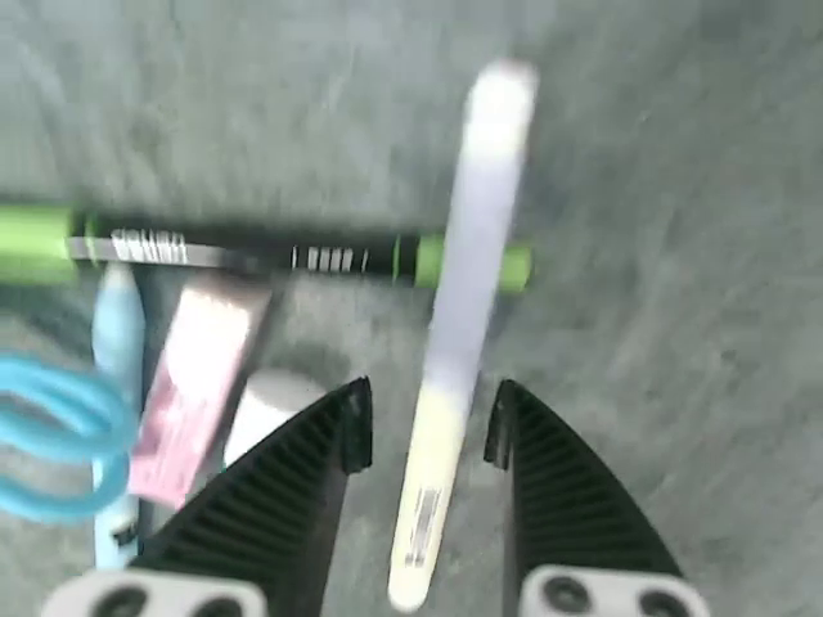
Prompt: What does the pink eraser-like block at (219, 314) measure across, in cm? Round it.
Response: 2 centimetres

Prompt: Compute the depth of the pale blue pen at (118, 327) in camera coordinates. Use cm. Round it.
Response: 15 centimetres

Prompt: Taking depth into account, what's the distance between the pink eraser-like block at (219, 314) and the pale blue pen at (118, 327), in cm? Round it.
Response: 3 centimetres

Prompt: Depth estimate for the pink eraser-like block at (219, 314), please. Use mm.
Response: 139 millimetres

